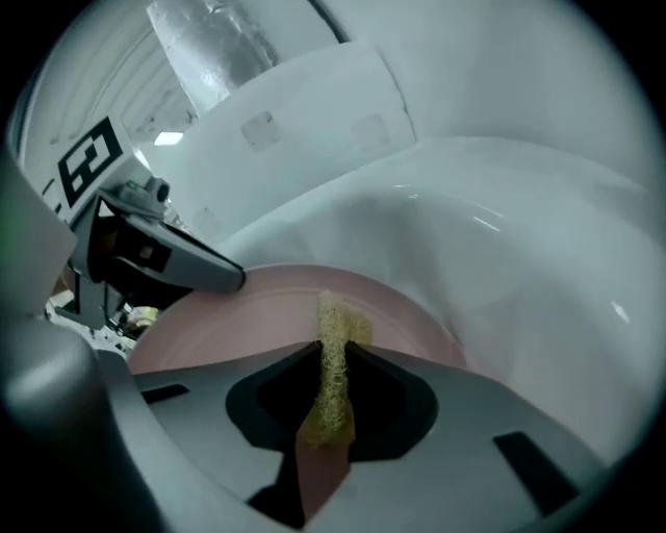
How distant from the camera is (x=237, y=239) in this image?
21.6cm

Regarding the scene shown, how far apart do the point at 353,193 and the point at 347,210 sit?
0.021m

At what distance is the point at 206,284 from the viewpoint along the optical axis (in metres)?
0.097

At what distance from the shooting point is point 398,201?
129mm

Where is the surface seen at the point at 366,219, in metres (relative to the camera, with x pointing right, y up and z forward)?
(0.032, 0.046, 0.152)

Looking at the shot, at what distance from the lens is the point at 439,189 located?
95mm

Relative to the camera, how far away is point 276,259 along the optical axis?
0.553ft

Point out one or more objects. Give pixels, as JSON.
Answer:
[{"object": "yellow sponge", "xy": [330, 316]}]

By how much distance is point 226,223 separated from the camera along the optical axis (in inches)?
11.13

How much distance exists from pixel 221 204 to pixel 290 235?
0.216 m

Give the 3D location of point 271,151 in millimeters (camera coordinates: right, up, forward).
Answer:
(-109, 196, 226)

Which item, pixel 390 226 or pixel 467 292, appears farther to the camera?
pixel 390 226

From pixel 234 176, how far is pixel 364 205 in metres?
0.252

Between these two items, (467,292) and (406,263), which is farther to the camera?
(406,263)

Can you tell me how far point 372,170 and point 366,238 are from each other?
100 millimetres

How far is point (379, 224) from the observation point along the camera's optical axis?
0.150 metres

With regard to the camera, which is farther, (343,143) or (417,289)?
(343,143)

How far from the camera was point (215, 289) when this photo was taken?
0.104 meters
